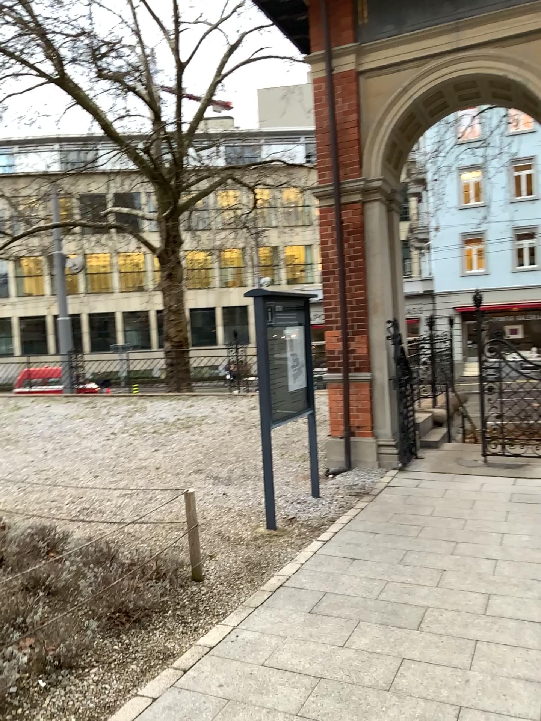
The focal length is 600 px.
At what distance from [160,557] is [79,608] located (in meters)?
0.58

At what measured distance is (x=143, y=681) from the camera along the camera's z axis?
2.69 meters

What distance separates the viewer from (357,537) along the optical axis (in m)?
4.55

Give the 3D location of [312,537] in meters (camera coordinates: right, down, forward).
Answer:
(0.33, 1.43, 4.62)

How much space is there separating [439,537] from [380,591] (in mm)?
1110

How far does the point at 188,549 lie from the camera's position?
3.76 m

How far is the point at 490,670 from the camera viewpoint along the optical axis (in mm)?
2672

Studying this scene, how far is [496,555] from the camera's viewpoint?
4074 mm

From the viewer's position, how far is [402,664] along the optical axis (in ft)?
8.97

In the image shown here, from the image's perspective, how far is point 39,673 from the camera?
2762mm

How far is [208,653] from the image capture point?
9.51 ft

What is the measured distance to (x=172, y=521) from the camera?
477 cm

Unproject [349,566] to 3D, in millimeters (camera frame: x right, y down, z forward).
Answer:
(531, 1416, 3975)

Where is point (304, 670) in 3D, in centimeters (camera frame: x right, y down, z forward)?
(16, 144, 271)
